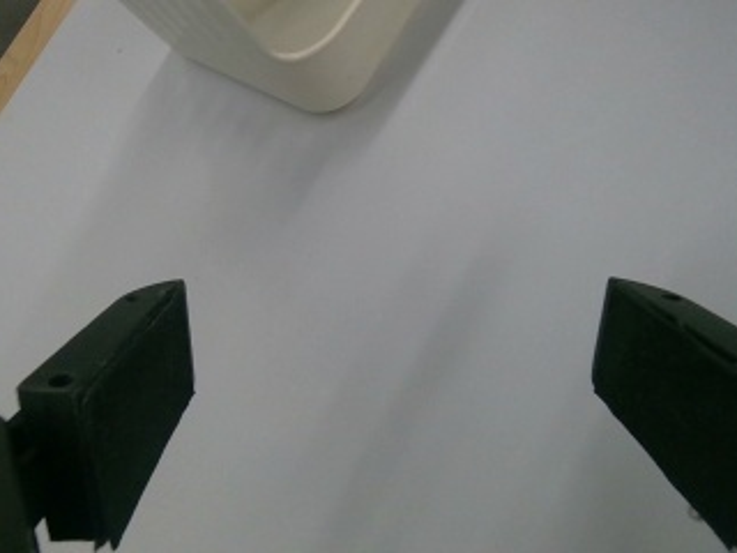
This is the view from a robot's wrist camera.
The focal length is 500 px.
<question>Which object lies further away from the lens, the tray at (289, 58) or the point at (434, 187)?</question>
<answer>The point at (434, 187)</answer>
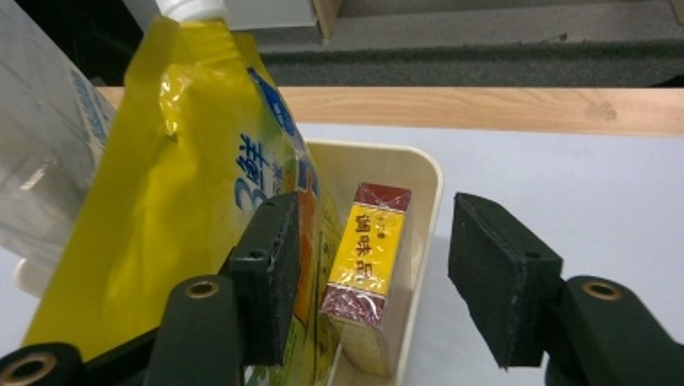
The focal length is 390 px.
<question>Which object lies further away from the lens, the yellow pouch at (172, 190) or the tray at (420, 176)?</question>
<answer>The tray</answer>
